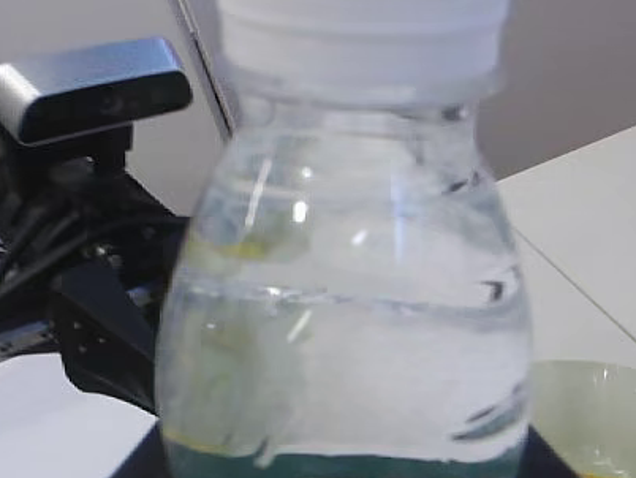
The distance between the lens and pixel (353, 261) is 8.1 centimeters.
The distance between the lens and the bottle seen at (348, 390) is 7.9 centimeters.
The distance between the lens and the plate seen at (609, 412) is 52.0 centimeters.
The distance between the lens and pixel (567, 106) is 144.3 centimeters.
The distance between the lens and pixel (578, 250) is 73.0 centimeters.
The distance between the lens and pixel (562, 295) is 68.2 centimeters.
